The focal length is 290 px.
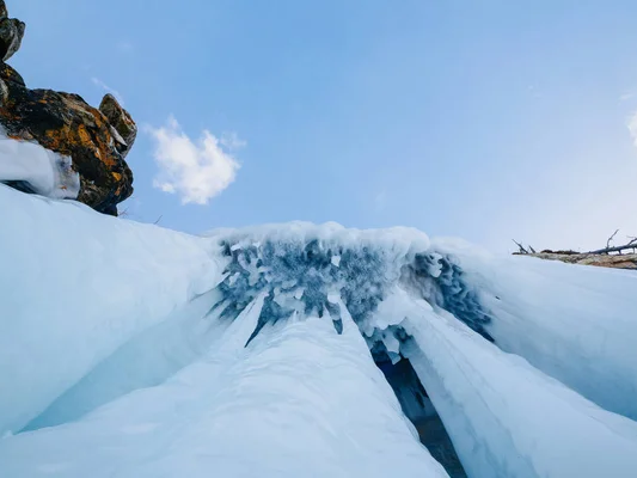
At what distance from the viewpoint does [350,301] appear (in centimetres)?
338

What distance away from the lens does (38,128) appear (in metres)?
3.50

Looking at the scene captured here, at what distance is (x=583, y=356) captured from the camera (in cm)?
192

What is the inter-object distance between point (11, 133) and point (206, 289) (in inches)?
113

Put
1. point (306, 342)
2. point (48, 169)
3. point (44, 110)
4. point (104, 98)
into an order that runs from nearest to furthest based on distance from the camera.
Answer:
1. point (306, 342)
2. point (48, 169)
3. point (44, 110)
4. point (104, 98)

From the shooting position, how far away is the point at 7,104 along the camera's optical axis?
3.31m

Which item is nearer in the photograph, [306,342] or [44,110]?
[306,342]

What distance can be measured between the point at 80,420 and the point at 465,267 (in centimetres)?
302

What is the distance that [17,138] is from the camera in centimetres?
330

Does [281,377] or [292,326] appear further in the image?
[292,326]

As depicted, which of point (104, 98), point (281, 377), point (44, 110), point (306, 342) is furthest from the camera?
point (104, 98)

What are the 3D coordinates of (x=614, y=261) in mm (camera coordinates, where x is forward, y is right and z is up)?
(3554, 3666, -278)

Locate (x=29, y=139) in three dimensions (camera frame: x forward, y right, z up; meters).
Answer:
(3.38, -3.23, 1.11)

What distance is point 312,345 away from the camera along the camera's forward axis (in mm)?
2020

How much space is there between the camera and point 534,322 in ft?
7.59

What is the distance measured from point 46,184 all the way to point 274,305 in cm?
232

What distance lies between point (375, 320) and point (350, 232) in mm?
1043

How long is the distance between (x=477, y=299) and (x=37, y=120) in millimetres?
5319

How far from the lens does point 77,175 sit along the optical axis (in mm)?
3594

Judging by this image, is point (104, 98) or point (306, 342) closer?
point (306, 342)

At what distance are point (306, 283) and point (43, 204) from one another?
234 cm

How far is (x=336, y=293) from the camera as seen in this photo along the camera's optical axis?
10.6 ft

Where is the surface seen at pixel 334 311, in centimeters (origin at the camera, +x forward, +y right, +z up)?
(340, 18, -84)
